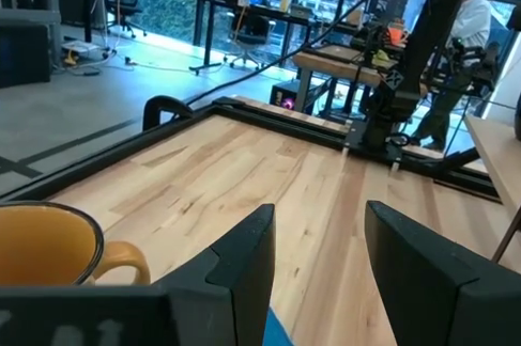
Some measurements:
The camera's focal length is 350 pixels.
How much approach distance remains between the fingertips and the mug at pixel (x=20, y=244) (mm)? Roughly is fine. 123
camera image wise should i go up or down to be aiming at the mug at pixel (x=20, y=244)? down
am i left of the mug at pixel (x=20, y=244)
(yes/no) No
